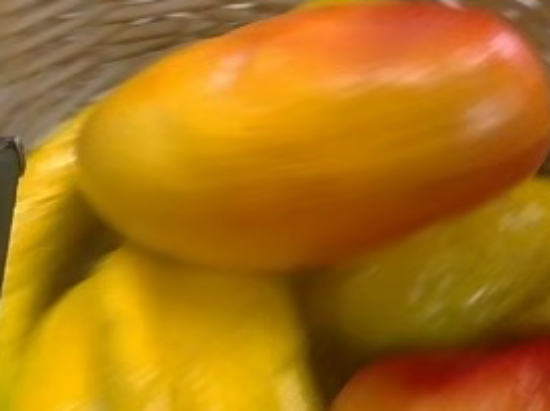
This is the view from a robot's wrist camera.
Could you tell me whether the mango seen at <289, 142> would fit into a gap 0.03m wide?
no
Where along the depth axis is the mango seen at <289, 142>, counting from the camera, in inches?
6.0in, roughly.
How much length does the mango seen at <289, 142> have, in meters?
It comes to about 0.093m.
